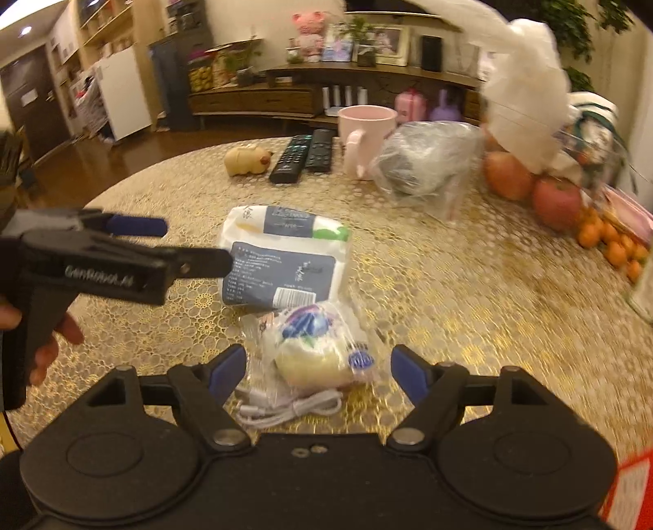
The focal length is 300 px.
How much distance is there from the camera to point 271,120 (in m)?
1.892

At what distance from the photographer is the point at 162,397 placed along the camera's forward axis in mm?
78

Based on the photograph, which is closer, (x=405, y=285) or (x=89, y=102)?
(x=405, y=285)

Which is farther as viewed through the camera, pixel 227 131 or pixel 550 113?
pixel 227 131

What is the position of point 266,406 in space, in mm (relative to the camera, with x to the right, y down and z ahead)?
(-38, 88, 194)

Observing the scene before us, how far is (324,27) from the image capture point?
56.54 inches

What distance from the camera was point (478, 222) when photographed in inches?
13.45

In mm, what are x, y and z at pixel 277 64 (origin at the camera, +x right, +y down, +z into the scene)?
(-310, -1526, 1757)

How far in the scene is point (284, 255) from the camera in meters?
0.250

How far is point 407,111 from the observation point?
4.425ft

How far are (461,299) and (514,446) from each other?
0.237 m

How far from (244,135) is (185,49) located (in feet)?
3.287

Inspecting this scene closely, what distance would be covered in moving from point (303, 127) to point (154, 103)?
5.860ft

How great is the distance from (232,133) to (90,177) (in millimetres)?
1393

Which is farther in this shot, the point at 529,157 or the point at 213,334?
the point at 529,157

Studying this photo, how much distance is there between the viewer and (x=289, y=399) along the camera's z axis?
0.642 feet

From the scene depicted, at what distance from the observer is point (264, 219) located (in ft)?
0.848

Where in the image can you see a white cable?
(285, 407)
